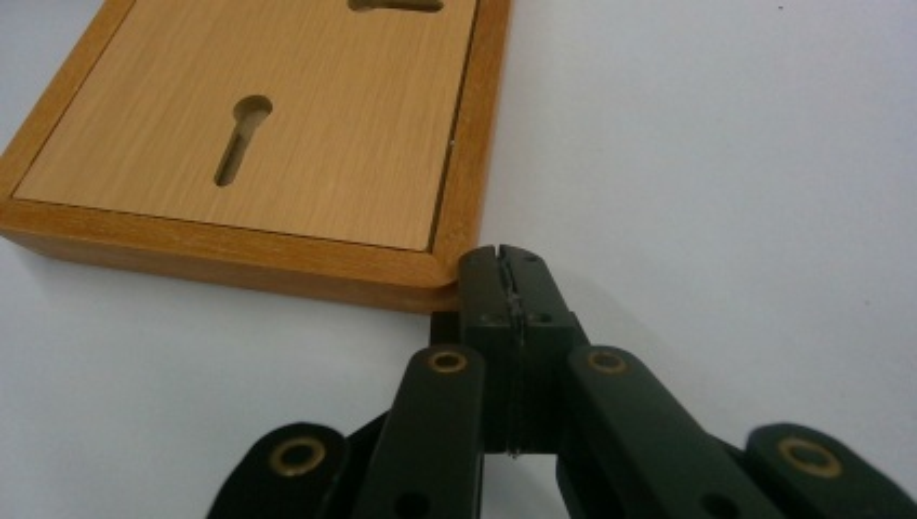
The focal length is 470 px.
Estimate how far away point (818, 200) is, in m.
0.130
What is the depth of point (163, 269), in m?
0.120
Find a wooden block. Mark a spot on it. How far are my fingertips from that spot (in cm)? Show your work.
Where the fingertips would meet: pixel (494, 286), depth ≈ 11.2 cm
Wooden block: pixel (249, 145), depth ≈ 11.7 cm
Forward = object depth - fingertip depth = 11.7 - 11.2 = 0.5 cm
Right of the fingertips ≈ -6.1 cm
Down from the fingertips ≈ -3.5 cm
Straight-line distance = sqrt(forward^2 + right^2 + down^2) = sqrt(0.5^2 + (-6.1)^2 + (-3.5)^2) = 7.1 cm
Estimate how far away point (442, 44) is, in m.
0.129
